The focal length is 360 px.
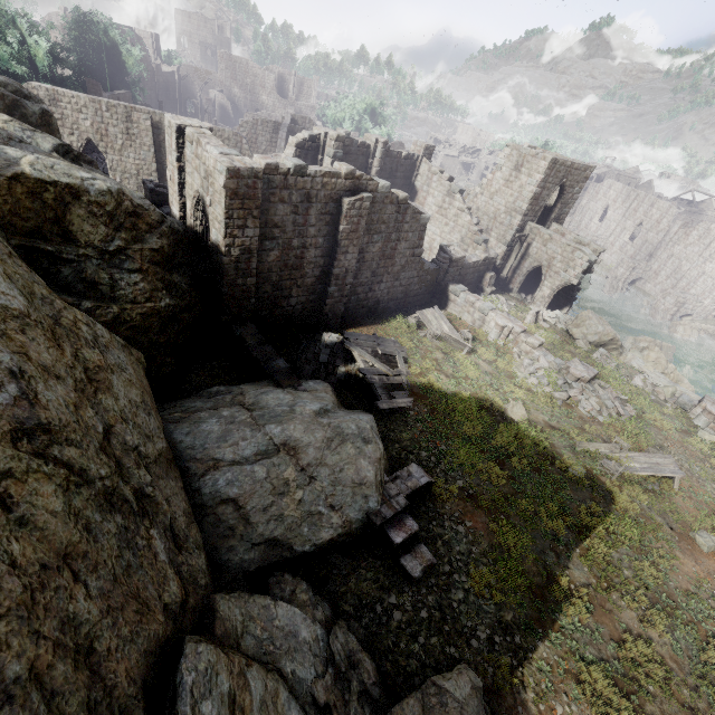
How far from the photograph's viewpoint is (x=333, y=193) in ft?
47.3

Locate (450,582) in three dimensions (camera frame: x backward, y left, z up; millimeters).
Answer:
(-9352, -2440, -5889)

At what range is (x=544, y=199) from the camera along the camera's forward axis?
27.7m

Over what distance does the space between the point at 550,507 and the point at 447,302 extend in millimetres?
14552

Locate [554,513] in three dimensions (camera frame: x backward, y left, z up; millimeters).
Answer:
(-11633, -6416, -5071)

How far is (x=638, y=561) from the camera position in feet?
35.4

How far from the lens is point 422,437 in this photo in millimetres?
13531

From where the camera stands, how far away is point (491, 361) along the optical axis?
760 inches

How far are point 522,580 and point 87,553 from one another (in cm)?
1014

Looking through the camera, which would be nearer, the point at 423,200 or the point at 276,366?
the point at 276,366

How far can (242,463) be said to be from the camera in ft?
30.9

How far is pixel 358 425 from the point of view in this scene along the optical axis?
10.8 meters

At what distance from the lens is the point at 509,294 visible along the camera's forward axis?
3020 centimetres

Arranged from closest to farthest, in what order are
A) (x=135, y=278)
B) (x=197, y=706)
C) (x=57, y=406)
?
(x=197, y=706) < (x=57, y=406) < (x=135, y=278)

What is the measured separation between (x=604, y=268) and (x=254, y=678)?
63.6 metres

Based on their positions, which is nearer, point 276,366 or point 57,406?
point 57,406

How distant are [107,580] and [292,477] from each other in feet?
16.1

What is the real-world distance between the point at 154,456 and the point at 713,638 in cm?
1487

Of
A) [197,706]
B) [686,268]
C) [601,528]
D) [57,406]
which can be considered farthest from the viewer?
[686,268]

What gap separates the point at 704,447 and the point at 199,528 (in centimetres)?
2126

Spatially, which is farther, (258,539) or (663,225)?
(663,225)

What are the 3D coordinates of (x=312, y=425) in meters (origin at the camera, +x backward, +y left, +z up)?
(-10.50, 1.33, -1.99)

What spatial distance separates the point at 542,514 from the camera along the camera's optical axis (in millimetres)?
11508
